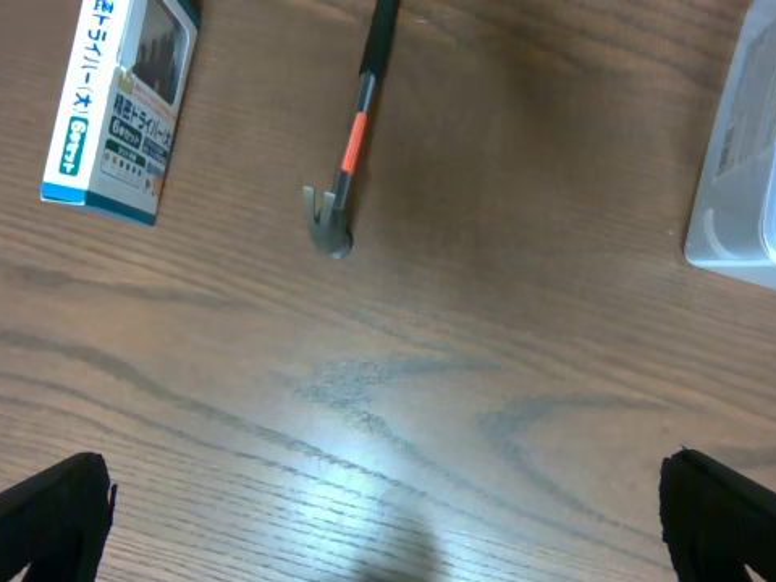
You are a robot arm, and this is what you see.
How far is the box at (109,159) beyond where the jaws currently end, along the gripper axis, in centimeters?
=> 18.4 cm.
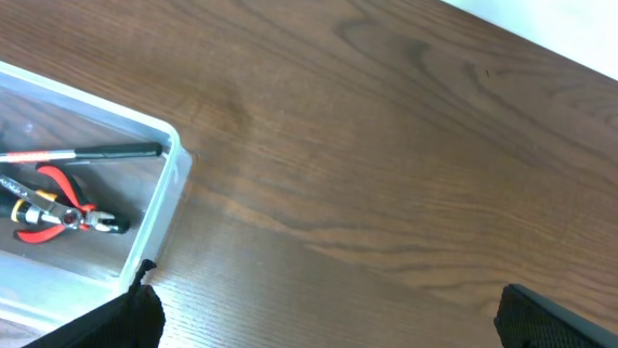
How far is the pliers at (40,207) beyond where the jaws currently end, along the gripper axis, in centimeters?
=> 22.8 cm.
